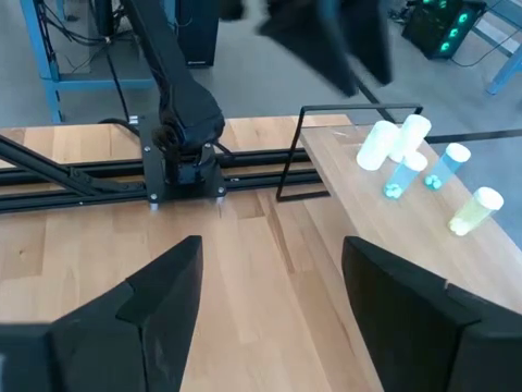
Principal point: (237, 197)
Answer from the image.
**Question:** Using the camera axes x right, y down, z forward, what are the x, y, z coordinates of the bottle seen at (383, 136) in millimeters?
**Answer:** (186, -70, 436)

